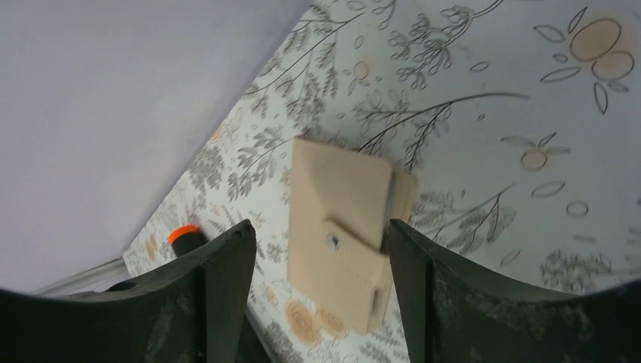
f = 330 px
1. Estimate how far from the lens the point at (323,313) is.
24.2 cm.
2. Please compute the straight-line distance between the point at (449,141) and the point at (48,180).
28.8 cm.
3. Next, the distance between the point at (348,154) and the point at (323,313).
13.4 cm.
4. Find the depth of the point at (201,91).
22.9 cm.
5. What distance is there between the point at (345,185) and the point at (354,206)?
1.2 cm.
